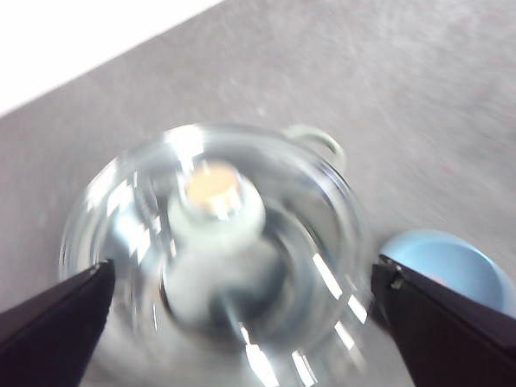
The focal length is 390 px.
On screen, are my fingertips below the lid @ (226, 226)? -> Yes.
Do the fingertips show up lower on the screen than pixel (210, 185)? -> Yes.
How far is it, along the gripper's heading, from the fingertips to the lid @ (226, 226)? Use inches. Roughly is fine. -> Still 6 inches.
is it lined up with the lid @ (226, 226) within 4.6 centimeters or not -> No.
